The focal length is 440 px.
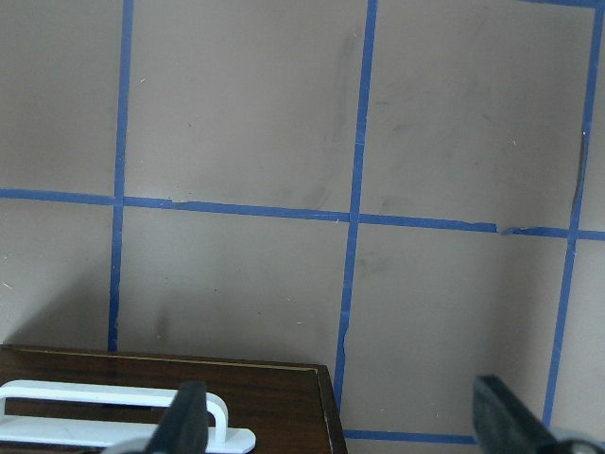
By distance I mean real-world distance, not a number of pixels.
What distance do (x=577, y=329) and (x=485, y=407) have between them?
430mm

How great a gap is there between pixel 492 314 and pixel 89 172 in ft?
1.490

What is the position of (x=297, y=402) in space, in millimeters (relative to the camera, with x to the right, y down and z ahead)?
(-10, 160, 392)

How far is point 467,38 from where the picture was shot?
45.1 centimetres

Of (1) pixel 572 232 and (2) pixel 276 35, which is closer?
(2) pixel 276 35

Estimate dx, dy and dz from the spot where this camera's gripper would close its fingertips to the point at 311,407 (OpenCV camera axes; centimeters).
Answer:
(-0.8, 10.2, 22.7)

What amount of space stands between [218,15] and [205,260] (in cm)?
25.1

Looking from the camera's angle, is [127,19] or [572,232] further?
[572,232]

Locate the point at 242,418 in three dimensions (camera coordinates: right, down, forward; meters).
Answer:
(-0.054, 0.160, 0.358)

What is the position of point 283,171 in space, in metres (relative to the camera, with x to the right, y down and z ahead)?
(-0.026, -0.055, 0.456)

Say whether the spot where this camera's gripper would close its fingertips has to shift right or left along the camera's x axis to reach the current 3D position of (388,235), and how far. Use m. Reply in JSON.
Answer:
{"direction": "right", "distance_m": 0.074}

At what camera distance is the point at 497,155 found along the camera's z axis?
0.463 metres

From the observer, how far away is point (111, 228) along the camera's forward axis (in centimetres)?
45.6

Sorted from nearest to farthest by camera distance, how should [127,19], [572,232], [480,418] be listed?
1. [480,418]
2. [127,19]
3. [572,232]

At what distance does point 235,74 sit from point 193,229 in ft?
0.544

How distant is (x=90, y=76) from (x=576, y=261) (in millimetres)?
549

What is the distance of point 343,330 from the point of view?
0.474 metres

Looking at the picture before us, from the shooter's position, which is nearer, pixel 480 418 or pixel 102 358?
pixel 480 418

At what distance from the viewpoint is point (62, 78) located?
44.0 centimetres

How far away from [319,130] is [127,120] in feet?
0.645

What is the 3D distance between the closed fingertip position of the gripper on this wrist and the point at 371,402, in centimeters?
35.6

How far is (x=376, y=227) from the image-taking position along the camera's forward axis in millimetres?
465

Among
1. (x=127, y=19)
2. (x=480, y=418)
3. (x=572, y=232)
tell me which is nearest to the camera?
(x=480, y=418)

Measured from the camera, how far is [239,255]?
1.519 ft

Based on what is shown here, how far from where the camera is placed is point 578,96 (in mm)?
460

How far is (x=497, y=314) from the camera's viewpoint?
479mm

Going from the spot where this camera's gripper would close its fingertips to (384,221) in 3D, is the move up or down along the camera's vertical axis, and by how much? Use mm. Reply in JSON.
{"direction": "up", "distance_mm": 63}
